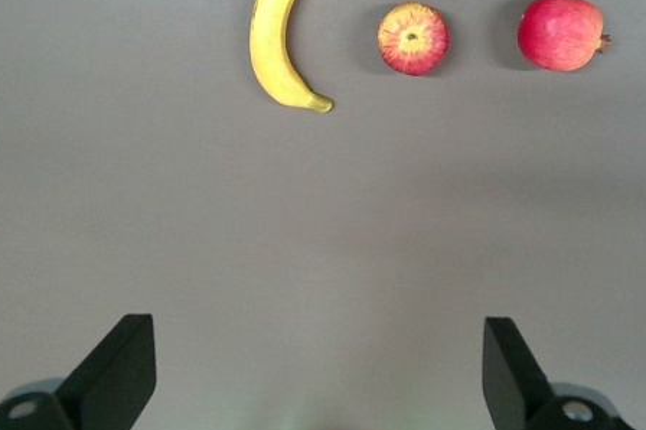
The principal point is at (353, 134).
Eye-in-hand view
[request] Locate the apple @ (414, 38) in 3D relative to the camera. Output x, y, z in inches, where the axes are x forward, y right, z down.
[reply] (21.2, 2.3, -3.7)
